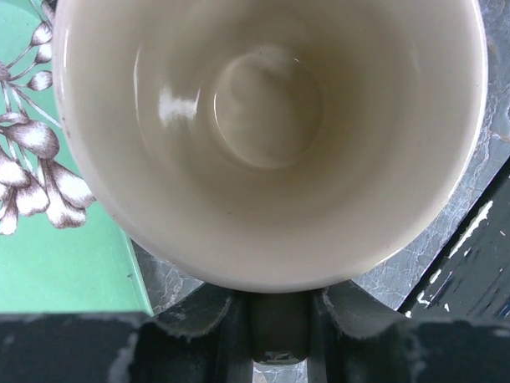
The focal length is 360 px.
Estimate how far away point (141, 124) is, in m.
0.10
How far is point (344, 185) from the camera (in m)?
0.12
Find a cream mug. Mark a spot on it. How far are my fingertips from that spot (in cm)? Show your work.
Where the fingertips would meet: pixel (280, 247), depth ≈ 14.9 cm
Cream mug: pixel (272, 117), depth ≈ 15.5 cm
Forward = object depth - fingertip depth = 15.5 - 14.9 = 0.6 cm
Right of the fingertips ≈ -0.3 cm
Down from the fingertips ≈ -5.5 cm
Straight-line distance = √(forward² + right² + down²) = √(0.6² + (-0.3)² + (-5.5)²) = 5.5 cm
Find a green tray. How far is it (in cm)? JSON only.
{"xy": [29, 250], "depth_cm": 21.0}
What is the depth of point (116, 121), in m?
0.09
